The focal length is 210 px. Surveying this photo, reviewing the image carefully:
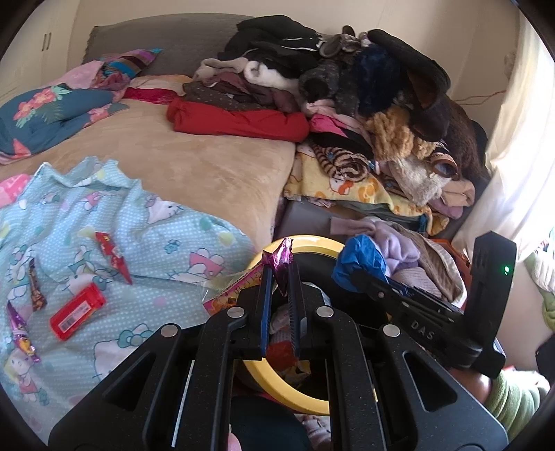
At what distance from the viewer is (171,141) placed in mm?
563

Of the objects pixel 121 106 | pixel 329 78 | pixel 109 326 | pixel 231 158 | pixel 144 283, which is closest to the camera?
pixel 109 326

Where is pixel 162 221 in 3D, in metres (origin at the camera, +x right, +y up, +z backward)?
(-0.180, -0.001, -0.299)

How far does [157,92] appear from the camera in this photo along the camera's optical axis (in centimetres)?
86.6

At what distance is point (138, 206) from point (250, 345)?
347 millimetres

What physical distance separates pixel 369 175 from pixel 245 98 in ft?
1.910

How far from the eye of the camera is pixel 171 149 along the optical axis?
1.732 ft

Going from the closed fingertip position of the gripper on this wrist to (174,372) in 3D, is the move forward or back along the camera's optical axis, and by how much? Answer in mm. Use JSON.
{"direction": "back", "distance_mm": 79}

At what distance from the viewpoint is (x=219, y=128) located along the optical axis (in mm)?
650

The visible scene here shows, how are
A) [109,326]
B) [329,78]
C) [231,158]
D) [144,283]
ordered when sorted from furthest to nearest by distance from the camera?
[329,78]
[231,158]
[144,283]
[109,326]

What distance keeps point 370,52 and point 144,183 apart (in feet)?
2.838

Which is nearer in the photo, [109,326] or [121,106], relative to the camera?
[109,326]

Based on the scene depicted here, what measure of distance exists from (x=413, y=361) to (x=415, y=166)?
827 mm

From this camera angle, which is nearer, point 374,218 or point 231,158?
point 231,158

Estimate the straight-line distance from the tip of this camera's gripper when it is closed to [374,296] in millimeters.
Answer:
102

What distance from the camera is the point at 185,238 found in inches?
11.91

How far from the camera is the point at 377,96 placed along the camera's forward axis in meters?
0.613

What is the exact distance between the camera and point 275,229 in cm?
92.8

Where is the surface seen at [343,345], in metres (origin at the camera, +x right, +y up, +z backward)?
(0.022, -0.041, -0.059)

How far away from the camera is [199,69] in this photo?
0.672 m

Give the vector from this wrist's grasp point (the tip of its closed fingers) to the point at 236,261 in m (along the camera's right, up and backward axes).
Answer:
(-0.063, -0.027, -0.189)

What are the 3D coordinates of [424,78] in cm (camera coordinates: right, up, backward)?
(49.1, 47.6, -46.2)

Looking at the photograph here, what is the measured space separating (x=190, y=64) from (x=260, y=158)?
3.488 ft

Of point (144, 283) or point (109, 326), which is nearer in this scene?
point (109, 326)

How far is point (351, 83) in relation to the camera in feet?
2.098

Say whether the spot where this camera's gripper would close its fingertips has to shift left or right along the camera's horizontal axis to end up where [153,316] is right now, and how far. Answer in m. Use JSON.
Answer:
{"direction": "left", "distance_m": 0.150}

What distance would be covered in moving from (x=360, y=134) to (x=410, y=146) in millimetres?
202
